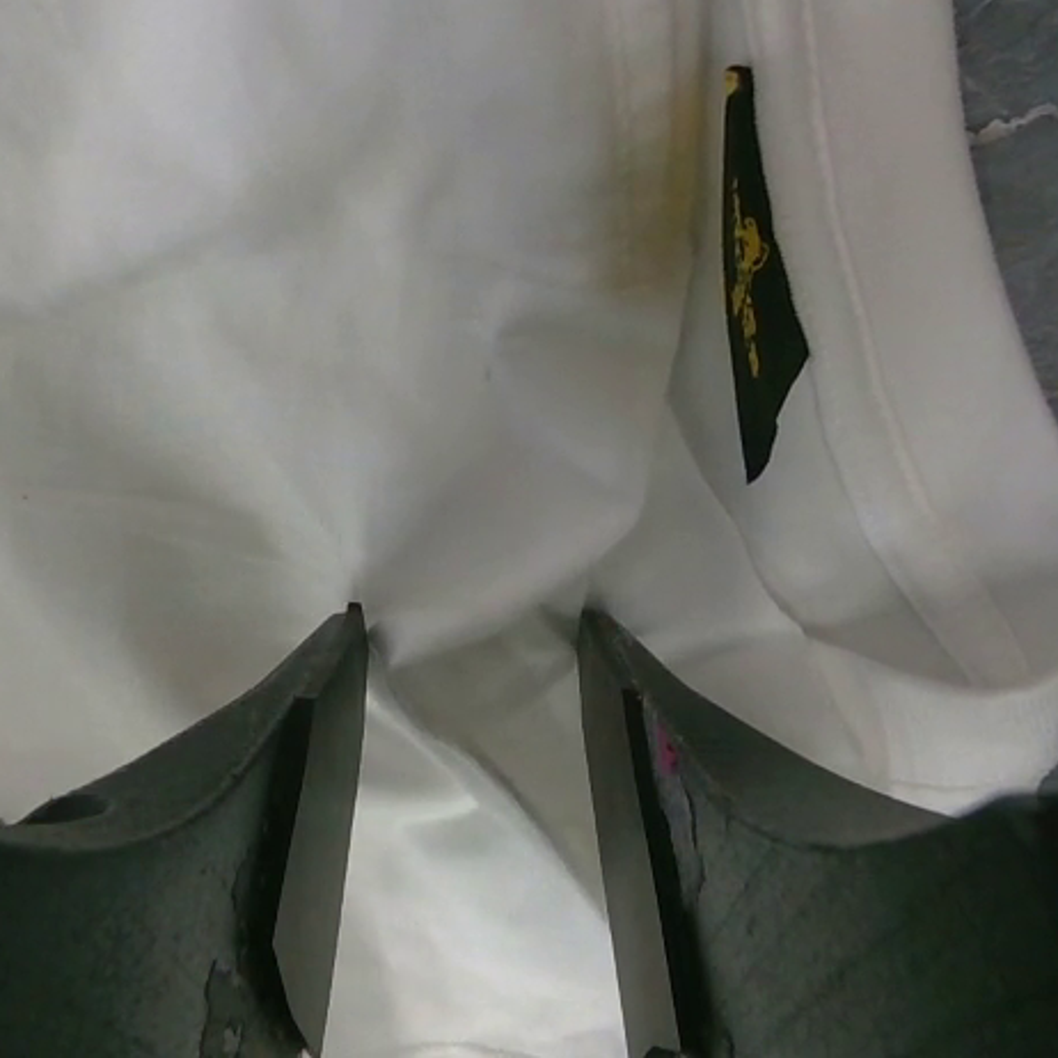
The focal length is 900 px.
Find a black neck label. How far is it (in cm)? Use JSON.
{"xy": [770, 349], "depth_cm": 10.9}
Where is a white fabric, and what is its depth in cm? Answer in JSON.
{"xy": [216, 301], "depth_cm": 12.7}
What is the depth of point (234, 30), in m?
0.113
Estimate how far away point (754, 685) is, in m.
0.148
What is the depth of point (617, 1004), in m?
0.178
